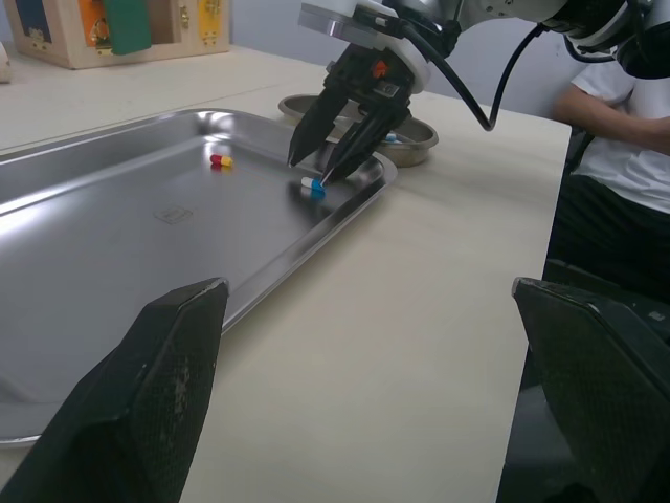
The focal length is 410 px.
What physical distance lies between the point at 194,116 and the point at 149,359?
0.354 m

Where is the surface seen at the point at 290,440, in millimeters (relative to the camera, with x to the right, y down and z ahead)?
(-17, 70, 153)

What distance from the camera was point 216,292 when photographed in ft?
0.306

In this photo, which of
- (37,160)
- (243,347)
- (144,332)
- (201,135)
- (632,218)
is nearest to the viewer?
(144,332)

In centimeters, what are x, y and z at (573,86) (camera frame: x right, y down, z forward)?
(62.2, -43.7, 107.1)

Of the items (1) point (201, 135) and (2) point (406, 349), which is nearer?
(2) point (406, 349)

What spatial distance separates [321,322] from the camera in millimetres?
207

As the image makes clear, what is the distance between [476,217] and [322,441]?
229 mm

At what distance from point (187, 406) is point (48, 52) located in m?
0.642

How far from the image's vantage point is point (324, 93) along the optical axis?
315 mm

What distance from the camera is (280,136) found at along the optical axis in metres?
0.367

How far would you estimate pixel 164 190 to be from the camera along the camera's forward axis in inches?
11.77

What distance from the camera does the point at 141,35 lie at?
565mm

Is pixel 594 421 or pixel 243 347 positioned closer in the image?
pixel 594 421

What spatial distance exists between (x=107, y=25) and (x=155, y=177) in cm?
35.5

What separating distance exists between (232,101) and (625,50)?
0.396 m

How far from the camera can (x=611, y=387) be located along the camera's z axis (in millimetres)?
67

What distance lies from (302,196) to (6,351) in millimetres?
201

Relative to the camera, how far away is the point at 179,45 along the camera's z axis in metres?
0.646

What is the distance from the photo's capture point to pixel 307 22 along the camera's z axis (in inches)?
10.04

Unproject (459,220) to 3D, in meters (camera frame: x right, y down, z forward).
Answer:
(0.094, -0.025, 0.316)

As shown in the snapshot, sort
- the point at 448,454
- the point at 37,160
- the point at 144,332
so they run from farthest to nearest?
1. the point at 37,160
2. the point at 448,454
3. the point at 144,332

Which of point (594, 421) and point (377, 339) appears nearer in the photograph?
point (594, 421)
